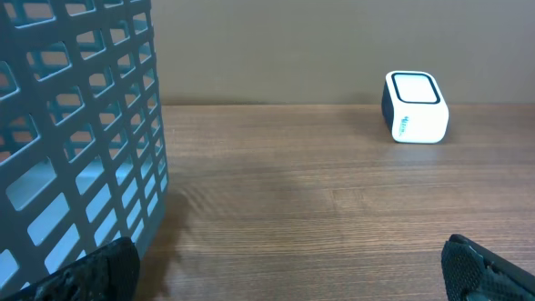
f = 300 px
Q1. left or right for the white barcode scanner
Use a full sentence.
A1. To center on the white barcode scanner, the arm must translate right.

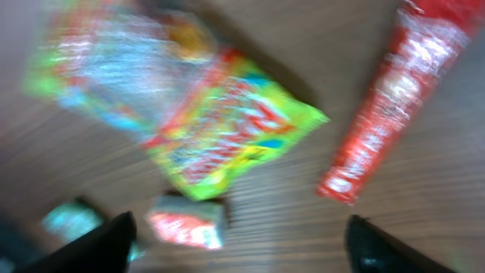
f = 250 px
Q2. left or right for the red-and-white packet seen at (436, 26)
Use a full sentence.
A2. To center on the red-and-white packet seen at (436, 26), the arm must translate right.

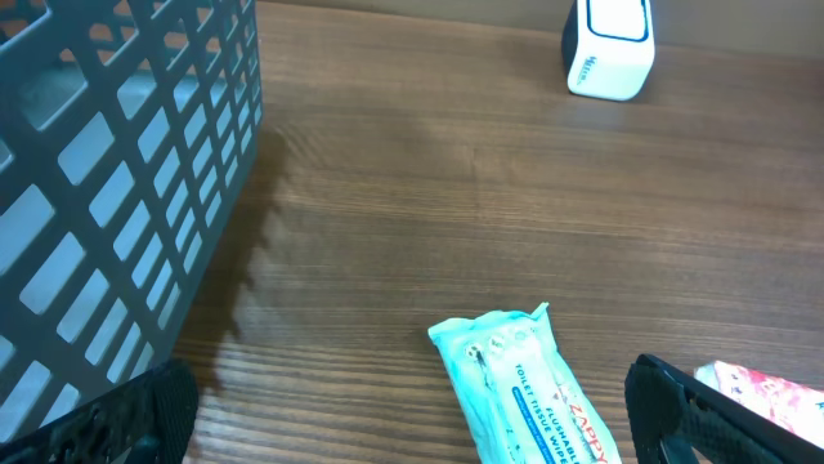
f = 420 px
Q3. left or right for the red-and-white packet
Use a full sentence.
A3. To center on the red-and-white packet, the arm must translate right.

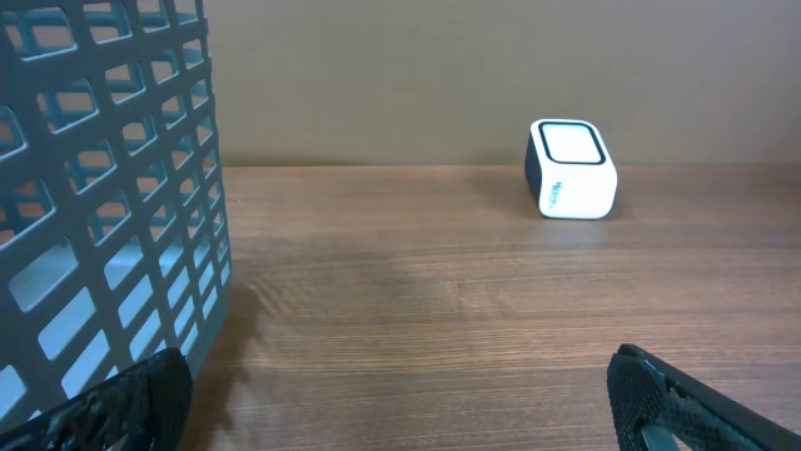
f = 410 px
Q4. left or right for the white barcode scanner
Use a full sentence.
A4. To center on the white barcode scanner, the arm must translate right.

